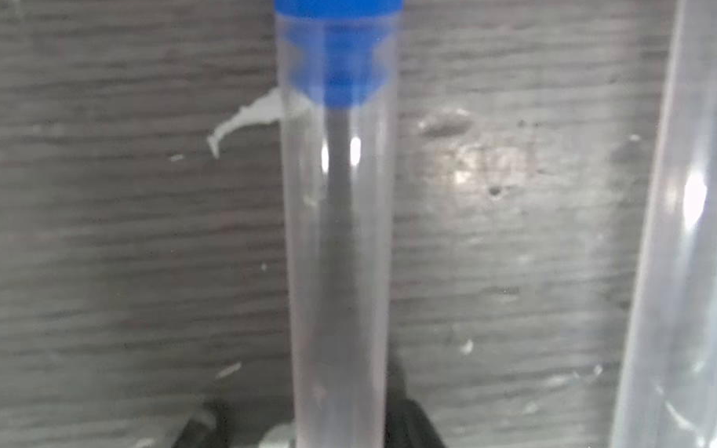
Operator: Camera-to-point at (46,379) range? Report lengths in inches. Leave out the unit.
Robot: 3.4
Operator: Depth difference? the point at (401,383) vs. the point at (20,295). Report lengths in inches. Leave out the unit.
Robot: 0.8
Operator: Depth of the point at (492,260) from the viewer? Report lengths in inches. Leave out the unit.
Robot: 3.5
Operator: At what distance from the camera does the point at (549,334) appear? Report lengths in inches. Leave out the unit.
Robot: 3.9
Operator: So how far is the point at (702,381) from the point at (401,383)? Report lengths in inches. Leave out the unit.
Robot: 2.2
